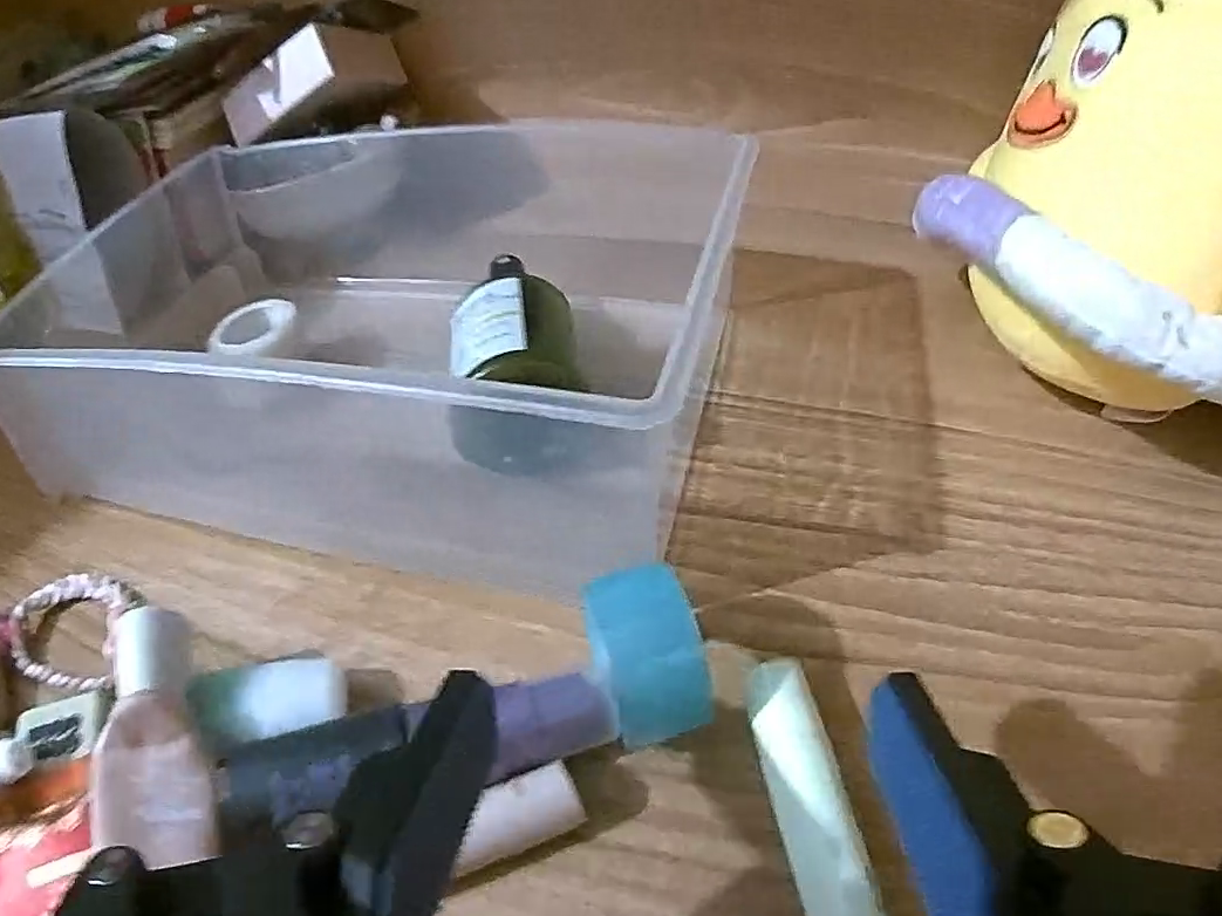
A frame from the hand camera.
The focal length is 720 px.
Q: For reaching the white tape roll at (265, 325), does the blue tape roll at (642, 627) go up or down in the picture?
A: Up
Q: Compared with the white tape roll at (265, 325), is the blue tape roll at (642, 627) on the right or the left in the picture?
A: Right
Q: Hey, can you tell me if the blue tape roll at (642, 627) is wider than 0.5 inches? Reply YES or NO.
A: YES
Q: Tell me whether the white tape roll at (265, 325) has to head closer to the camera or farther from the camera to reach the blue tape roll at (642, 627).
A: Closer
